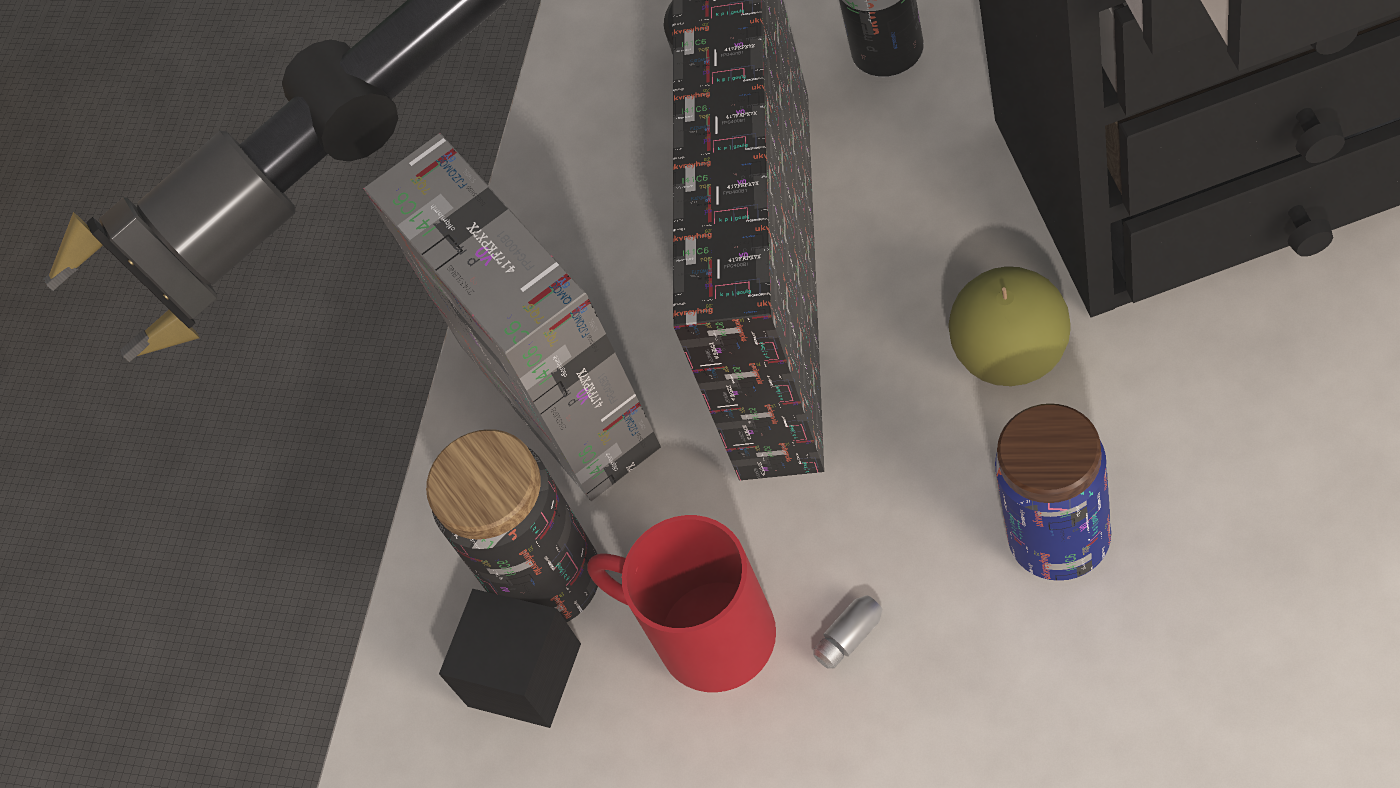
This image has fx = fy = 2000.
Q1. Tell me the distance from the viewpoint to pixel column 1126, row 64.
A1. Looks like 1.08 m.

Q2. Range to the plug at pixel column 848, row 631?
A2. Roughly 1.22 m from the viewpoint.

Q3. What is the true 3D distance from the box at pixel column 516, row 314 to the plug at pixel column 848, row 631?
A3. Best guess: 0.28 m.

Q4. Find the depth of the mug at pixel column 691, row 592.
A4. Roughly 1.28 m.

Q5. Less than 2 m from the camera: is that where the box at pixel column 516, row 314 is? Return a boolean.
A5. true

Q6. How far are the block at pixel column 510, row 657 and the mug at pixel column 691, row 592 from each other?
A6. approx 0.13 m

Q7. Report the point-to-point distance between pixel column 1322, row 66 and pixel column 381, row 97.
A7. Approximately 0.59 m.

